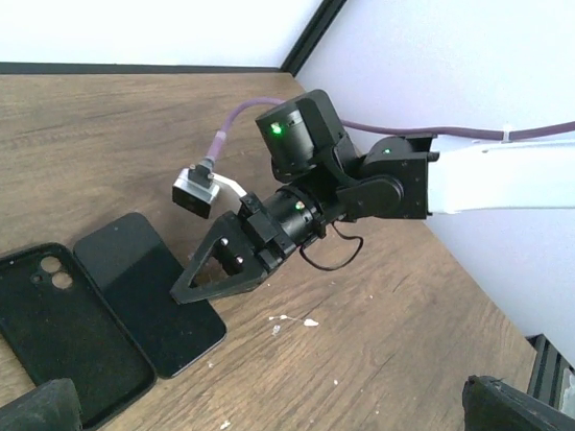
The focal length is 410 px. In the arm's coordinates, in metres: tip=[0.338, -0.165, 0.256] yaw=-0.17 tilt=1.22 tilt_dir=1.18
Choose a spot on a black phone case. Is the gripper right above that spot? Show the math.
Black phone case: pixel (65, 333)
Where the gripper would land: below the picture
Gap right in the picture ≈ -0.046 m
Gap up in the picture ≈ 0.127 m
Picture right, in the arm's axes = (cos(yaw), sin(yaw)) = (cos(-0.17), sin(-0.17)) = (0.986, -0.169)
Picture up, in the arm's axes = (-sin(yaw), cos(yaw)) = (0.169, 0.986)
Move = gap right * picture right + gap up * picture up = -0.046 * (0.986, -0.169) + 0.127 * (0.169, 0.986) = (-0.024, 0.133) m
Target = tip + move = (0.338, -0.165) + (-0.024, 0.133) = (0.314, -0.032) m
Distance to move = sqrt((-0.024)^2 + 0.133^2) = 0.135 m
Lined up (within 0.02 m)? 0.135 >= 0.02, so no
